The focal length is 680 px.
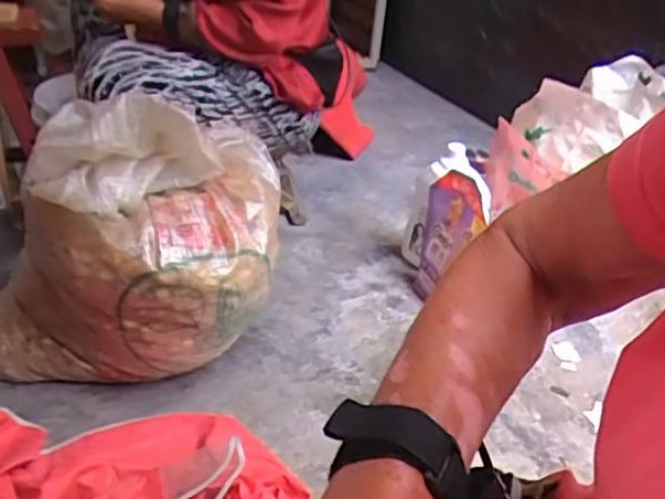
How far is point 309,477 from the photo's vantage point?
961 mm

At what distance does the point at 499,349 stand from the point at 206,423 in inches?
30.19

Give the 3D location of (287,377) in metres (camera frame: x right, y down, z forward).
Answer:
(-0.073, 0.208, 1.114)

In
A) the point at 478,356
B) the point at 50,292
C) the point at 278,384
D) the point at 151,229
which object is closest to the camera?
the point at 478,356

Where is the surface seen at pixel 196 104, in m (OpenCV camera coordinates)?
(-0.227, -0.243, 1.149)

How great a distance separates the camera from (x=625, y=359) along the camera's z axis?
303mm

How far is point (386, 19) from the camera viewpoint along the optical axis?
277.7 cm

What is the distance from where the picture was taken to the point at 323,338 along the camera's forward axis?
1206mm

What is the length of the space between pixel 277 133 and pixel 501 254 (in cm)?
96.8

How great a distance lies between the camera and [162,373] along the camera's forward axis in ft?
3.409

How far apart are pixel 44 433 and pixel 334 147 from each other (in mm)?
1046

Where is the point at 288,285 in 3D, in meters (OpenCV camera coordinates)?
(-0.085, 0.069, 1.321)

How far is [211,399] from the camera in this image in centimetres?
106.5

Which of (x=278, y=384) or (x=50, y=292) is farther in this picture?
(x=278, y=384)

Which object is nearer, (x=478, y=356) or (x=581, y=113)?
(x=478, y=356)

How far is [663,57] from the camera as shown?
153.7cm

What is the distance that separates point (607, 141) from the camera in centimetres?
126.2

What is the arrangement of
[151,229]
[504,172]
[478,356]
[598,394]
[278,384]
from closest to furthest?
[478,356] → [151,229] → [278,384] → [598,394] → [504,172]

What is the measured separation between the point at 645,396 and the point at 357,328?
3.079 feet

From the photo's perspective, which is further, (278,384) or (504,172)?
(504,172)

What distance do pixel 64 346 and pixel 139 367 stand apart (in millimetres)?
124

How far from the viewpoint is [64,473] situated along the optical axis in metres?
0.876

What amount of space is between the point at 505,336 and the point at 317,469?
0.705m
